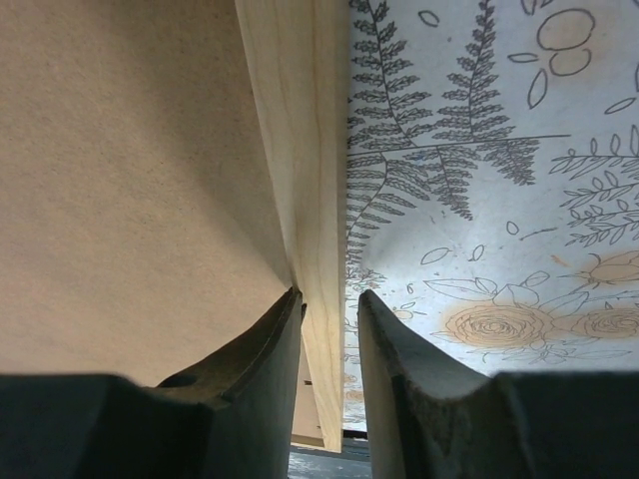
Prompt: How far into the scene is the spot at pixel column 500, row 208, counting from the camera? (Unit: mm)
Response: 113 millimeters.

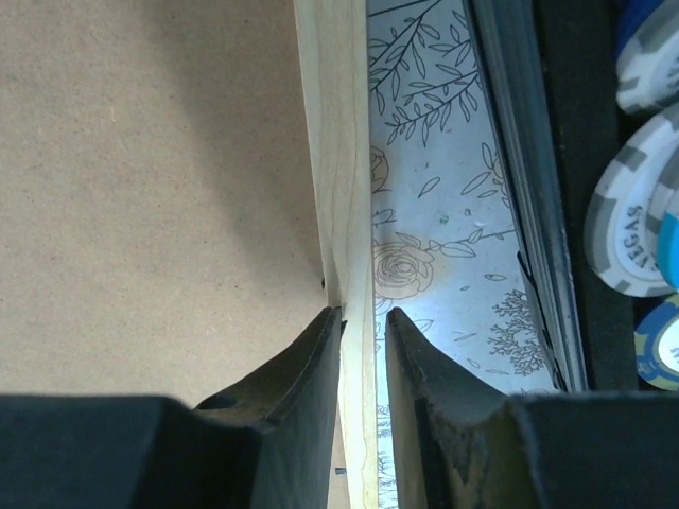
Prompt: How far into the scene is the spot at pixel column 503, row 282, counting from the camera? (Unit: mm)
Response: 157 millimeters.

